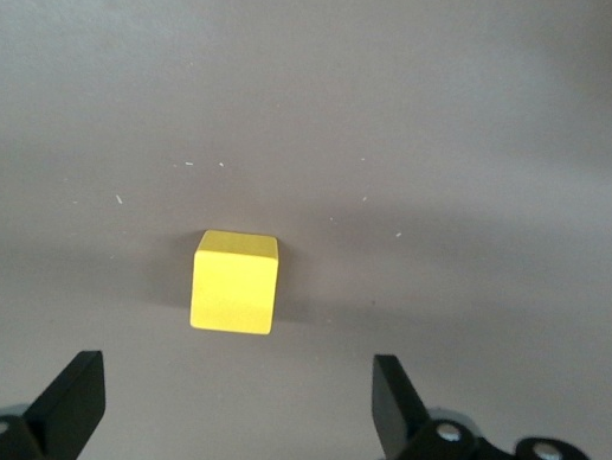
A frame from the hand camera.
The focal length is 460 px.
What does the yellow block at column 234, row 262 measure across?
4.9 cm

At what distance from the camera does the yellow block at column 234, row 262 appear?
27.4 cm

